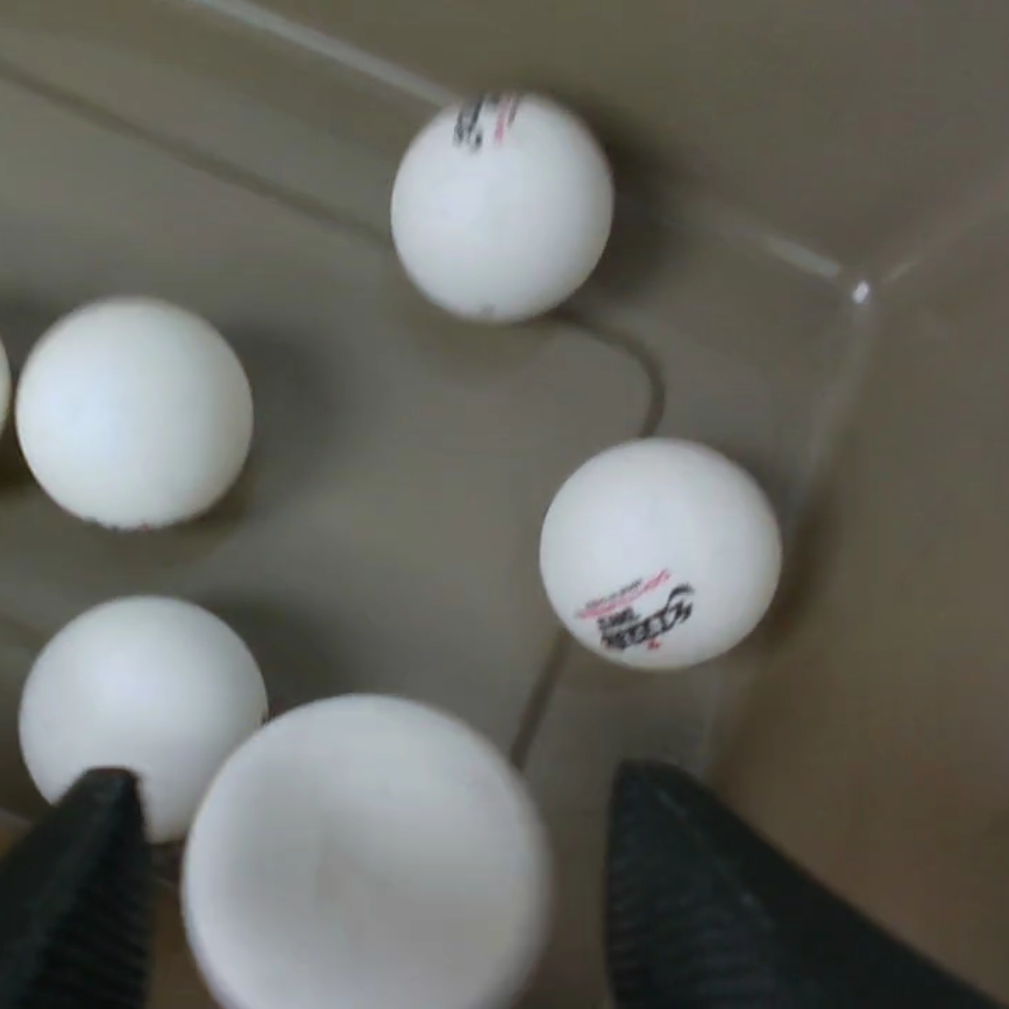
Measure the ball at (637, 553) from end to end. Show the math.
Real span: about 3.9 cm
Opposite edges: (540, 553), (781, 553)
Span in pixels = 781 - 540 = 241 px
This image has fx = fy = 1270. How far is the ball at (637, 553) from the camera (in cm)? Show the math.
Distance from the camera = focal length * real span / span in pixels = 1270 * 3.9 / 241 = 20.6 cm
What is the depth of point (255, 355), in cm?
24.4
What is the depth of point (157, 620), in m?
0.204
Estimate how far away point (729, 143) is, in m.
0.246
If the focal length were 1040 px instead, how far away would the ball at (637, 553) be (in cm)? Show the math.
Distance from the camera = focal length * real span / span in pixels = 1040 * 3.9 / 241 = 16.8 cm
